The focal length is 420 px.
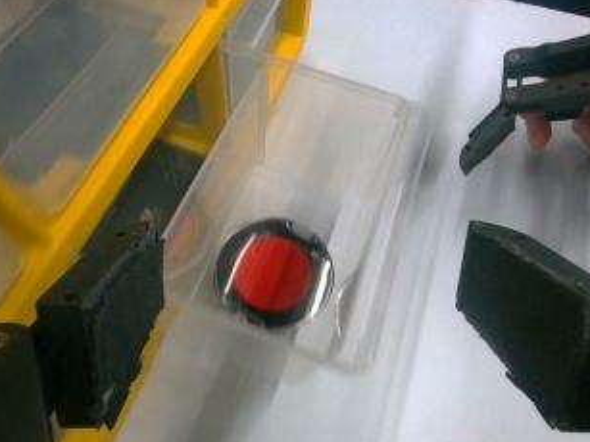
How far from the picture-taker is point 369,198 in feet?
0.933

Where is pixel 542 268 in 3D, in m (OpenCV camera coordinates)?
(0.044, 0.008, 0.076)

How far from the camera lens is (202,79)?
21.7cm

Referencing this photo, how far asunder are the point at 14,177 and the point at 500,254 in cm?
12.4

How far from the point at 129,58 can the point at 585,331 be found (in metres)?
0.149

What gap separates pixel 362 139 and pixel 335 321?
0.340 ft

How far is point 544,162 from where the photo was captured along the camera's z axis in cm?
30.7

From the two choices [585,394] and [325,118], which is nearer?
[585,394]

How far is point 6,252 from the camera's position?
11.2cm

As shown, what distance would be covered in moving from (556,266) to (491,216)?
0.732 ft

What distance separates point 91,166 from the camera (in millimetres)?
135

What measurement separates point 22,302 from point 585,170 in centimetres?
34.8

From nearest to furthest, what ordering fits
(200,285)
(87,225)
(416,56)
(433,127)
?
(87,225)
(200,285)
(433,127)
(416,56)

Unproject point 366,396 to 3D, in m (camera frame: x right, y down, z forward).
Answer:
(0.037, 0.093, 0.222)

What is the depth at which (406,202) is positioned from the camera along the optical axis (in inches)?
11.17

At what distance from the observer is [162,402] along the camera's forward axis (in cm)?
21.1

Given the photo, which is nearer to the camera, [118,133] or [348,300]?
[118,133]

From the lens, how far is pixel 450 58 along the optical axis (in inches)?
13.99

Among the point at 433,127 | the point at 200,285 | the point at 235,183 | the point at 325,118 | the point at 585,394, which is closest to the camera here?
the point at 585,394

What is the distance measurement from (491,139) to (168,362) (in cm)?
22.0

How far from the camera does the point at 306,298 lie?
0.213 meters

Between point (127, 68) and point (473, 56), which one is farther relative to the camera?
point (473, 56)

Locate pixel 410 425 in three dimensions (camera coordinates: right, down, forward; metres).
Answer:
(0.059, 0.105, 0.217)
